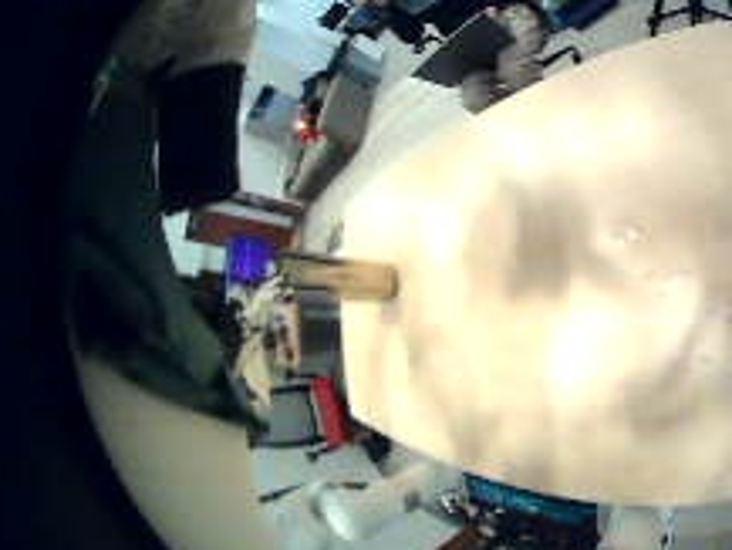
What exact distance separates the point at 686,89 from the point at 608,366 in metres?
0.45

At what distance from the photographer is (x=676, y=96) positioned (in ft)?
0.35

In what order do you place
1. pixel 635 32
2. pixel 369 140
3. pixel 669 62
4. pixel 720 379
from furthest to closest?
pixel 369 140 → pixel 635 32 → pixel 669 62 → pixel 720 379

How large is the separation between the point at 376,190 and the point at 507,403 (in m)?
0.71

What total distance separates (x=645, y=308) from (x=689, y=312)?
0.06 metres

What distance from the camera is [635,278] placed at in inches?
7.37

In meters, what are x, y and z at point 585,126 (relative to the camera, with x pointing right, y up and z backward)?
(0.312, 0.244, -0.249)

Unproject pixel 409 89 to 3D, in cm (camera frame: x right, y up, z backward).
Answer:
(24.7, 191.0, -233.1)

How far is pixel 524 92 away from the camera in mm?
361

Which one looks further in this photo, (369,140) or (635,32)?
(369,140)

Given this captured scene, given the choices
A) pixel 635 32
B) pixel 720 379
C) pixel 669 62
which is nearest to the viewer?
pixel 720 379

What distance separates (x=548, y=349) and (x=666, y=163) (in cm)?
33.2

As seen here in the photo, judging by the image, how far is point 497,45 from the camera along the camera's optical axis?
1.802 ft

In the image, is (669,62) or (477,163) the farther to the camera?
(477,163)

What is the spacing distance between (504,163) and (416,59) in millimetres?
3015

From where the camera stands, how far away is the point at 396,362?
25.86 inches

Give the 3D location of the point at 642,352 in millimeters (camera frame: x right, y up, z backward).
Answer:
(314, -116, -175)

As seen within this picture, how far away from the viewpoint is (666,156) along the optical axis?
0.14 meters

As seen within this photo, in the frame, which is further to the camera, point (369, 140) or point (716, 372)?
point (369, 140)

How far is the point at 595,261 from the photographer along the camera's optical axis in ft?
0.79

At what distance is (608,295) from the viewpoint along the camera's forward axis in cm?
22.1

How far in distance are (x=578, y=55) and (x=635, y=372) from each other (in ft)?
5.13

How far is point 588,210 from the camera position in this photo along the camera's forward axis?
0.25 meters
